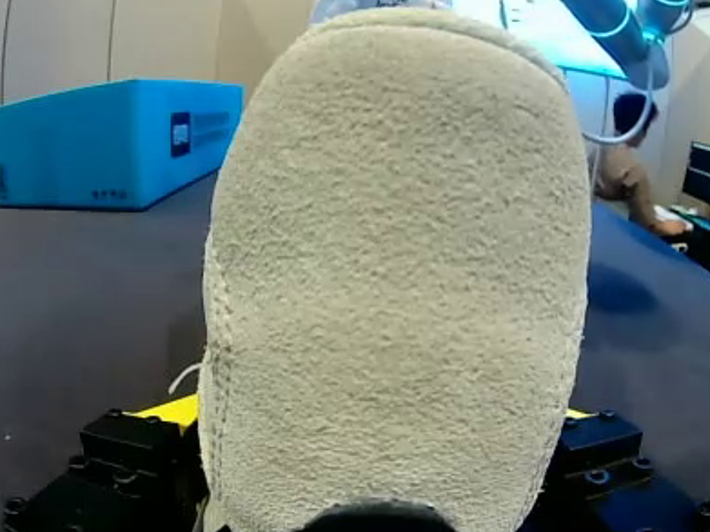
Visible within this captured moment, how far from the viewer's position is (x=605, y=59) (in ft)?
4.299

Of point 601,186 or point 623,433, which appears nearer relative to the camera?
point 623,433

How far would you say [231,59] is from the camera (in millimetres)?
2283

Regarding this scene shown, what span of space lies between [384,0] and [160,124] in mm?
323

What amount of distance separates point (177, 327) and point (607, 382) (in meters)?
0.227

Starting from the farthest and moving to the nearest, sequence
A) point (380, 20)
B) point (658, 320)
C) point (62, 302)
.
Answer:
point (658, 320) > point (62, 302) > point (380, 20)

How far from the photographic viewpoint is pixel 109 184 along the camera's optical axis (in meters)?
0.350

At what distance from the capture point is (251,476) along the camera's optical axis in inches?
2.16

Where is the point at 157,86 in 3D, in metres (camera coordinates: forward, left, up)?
(0.346, 0.218, 0.193)

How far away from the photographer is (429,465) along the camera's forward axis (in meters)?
0.053

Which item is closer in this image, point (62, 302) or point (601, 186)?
point (62, 302)

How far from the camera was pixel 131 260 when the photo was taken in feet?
0.840

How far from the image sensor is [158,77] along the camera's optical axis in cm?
205.9

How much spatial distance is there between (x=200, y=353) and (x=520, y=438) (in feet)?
0.515

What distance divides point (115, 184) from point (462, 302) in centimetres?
41.4

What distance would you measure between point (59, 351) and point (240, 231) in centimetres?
17.4

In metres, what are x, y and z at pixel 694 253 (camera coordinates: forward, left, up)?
(1.455, -1.810, 0.042)

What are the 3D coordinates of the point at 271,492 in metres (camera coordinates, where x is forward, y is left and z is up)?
(0.054, 0.014, -0.037)

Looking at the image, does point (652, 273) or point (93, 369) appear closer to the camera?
point (93, 369)

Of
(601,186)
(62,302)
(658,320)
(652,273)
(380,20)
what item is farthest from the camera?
(601,186)

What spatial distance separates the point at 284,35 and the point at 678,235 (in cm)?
261.0

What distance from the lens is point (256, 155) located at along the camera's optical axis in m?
0.053

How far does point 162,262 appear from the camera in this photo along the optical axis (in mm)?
258
